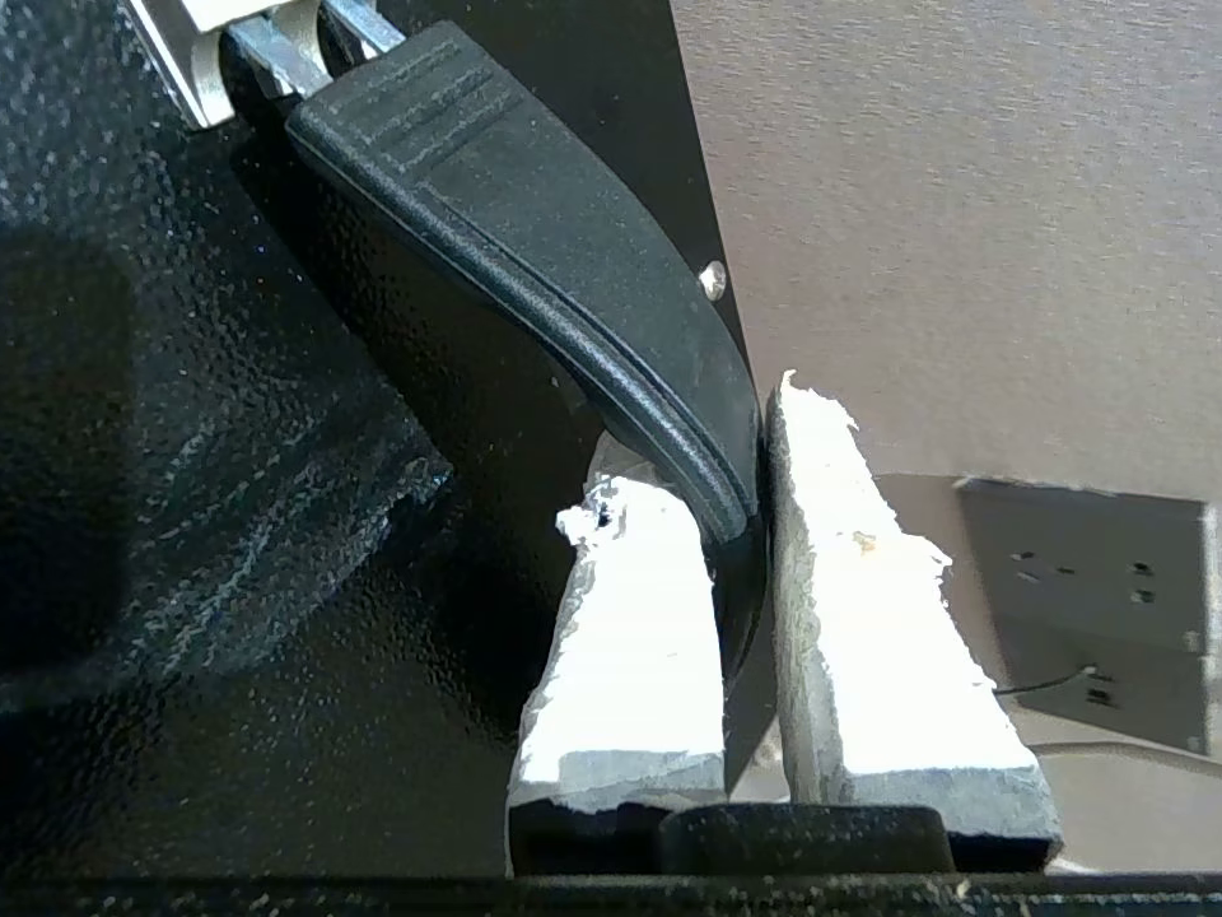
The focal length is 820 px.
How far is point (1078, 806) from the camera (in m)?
0.499
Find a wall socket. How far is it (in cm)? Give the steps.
Pixel: (1090, 558)
Endpoints: (993, 615), (1208, 618)
Span in the image = sqrt((1208 - 993)**2 + (618 - 615)**2) = 215 px
Actual span ~ 9.3 cm
Distance from the camera = focal length * actual span / span in the image = 820 * 9.3 / 215 = 35.5 cm
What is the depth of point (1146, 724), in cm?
39.6
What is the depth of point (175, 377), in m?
0.104
